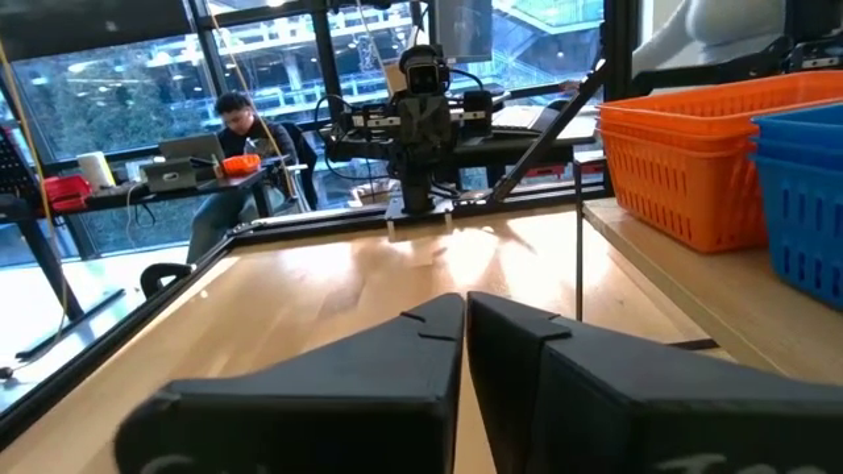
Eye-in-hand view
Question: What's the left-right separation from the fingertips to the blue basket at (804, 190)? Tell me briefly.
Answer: About 13.7 cm right, I think.

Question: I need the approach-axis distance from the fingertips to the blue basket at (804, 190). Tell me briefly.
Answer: About 6.4 cm.

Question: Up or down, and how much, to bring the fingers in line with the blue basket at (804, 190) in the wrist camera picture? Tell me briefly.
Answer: 1.8 cm up in the wrist view.

